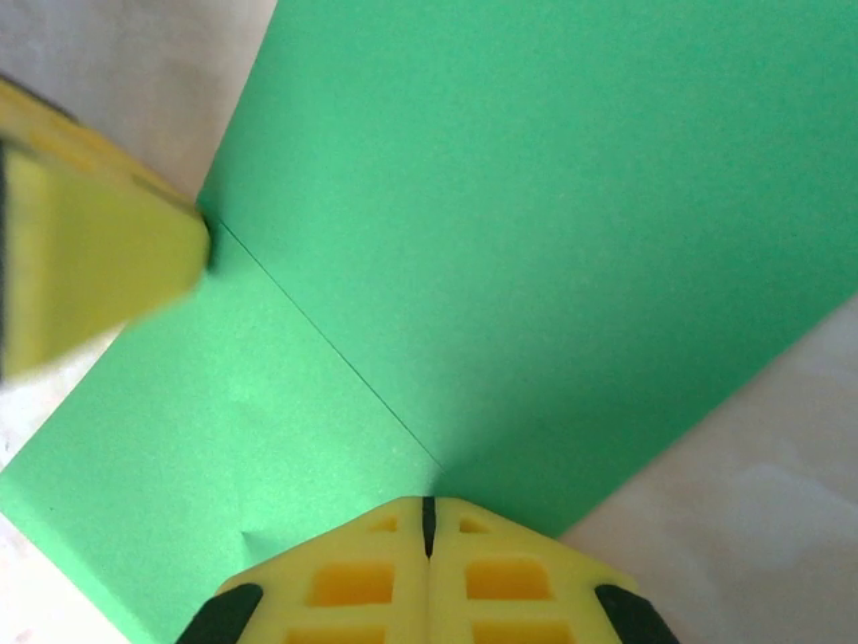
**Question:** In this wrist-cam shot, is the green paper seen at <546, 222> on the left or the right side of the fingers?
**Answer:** right

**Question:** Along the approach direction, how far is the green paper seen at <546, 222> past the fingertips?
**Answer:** about 0.6 cm

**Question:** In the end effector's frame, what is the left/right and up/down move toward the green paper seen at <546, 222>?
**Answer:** 1.6 cm to the right, 5.3 cm up

